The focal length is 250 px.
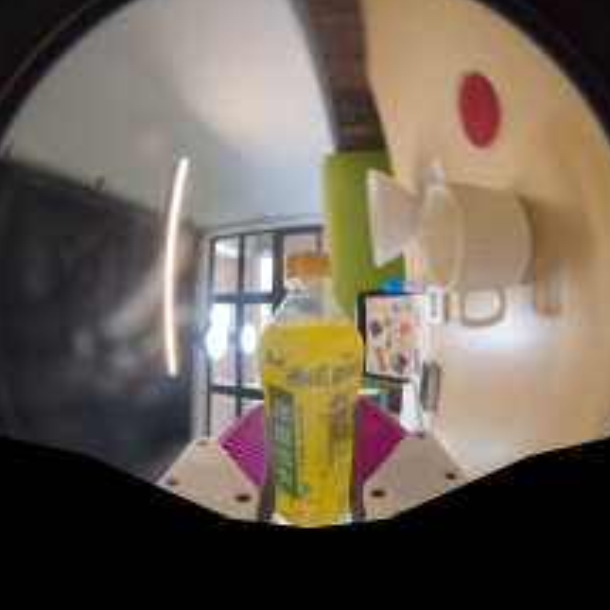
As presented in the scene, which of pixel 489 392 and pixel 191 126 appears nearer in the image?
pixel 489 392

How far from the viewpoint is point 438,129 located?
0.819 feet

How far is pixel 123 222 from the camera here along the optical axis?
2.01 metres

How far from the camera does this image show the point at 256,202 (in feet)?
8.64

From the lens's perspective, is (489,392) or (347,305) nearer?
(489,392)

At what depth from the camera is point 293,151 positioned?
1659 mm

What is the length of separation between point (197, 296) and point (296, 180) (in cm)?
229.1

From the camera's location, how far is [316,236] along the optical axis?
3262 millimetres

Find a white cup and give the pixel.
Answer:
(469, 236)

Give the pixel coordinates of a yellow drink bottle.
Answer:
[307, 398]

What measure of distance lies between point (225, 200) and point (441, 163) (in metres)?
2.64

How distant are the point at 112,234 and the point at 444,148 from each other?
9.104ft

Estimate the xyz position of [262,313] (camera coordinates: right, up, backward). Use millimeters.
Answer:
(-585, -117, -3376)

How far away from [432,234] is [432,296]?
0.817 ft

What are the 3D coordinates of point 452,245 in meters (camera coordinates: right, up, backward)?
(0.122, 0.049, -0.175)

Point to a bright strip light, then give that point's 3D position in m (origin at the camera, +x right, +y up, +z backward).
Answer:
(171,251), at (-0.720, 0.288, -1.176)

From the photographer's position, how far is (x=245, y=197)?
247.1cm

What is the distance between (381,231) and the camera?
1.303ft

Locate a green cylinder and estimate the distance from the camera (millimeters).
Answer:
[356,208], 1260 millimeters

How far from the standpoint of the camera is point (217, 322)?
3.52m

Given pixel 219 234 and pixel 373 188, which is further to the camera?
pixel 219 234
